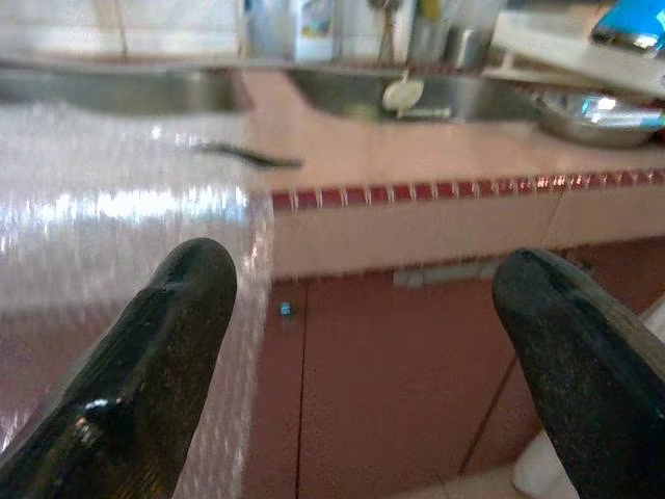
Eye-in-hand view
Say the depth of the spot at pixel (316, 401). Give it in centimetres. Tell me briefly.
The depth is 58.5cm.

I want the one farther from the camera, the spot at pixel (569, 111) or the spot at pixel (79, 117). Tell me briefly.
That's the spot at pixel (569, 111).

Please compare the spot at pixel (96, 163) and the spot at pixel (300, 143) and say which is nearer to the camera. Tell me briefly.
The spot at pixel (96, 163) is nearer.

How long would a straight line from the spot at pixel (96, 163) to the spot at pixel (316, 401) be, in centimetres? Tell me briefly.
It's about 42.4cm.

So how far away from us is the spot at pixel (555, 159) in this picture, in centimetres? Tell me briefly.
Somewhere near 41.5cm.

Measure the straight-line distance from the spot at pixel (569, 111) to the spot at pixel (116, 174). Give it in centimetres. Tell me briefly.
Approximately 49.8cm.

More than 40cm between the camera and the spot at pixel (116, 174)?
Nope.

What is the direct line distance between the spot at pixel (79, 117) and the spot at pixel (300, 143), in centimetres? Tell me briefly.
About 19.4cm.

